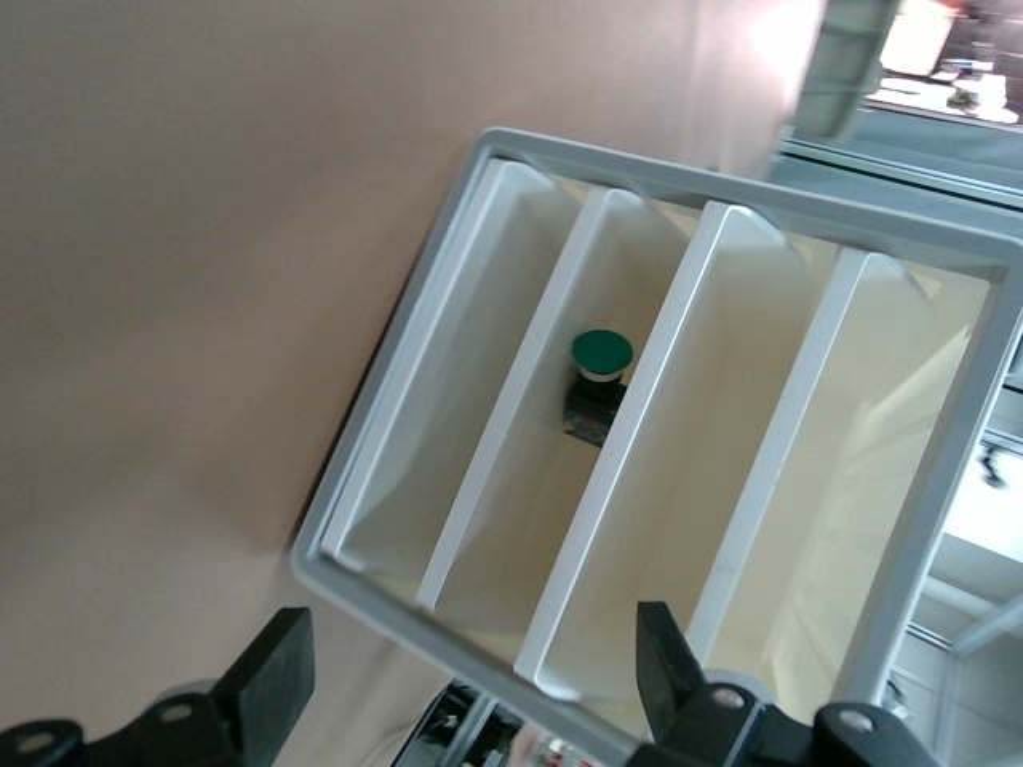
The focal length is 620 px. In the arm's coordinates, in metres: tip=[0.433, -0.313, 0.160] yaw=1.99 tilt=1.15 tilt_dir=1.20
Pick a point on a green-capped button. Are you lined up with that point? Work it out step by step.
Green-capped button: pixel (605, 355)
Going straight down, the gripper lands at: (102, 394)
Offset right in the image ≈ 0.210 m
Offset up in the image ≈ -0.093 m (as if seen from straight overhead; perspective puts the point's pixel above the landing spot)
Image right, in the arm's axes = (cos(yaw), sin(yaw)) = (cos(1.99), sin(1.99)) = (-0.407, 0.913)
Image up, in the arm's axes = (-sin(yaw), cos(yaw)) = (-0.913, -0.407)
Move = offset right × image right + offset up × image up = 0.210 × (-0.407, 0.913) + (-0.093) × (-0.913, -0.407) = (-0.001, 0.230) m
Goal = tip + move = (0.433, -0.313) + (-0.001, 0.230) = (0.432, -0.083) m
Length of the move = √((-0.001)² + 0.230²) = 0.230 m
Lined up (within 0.02 m)? 0.230 ≥ 0.02, so no
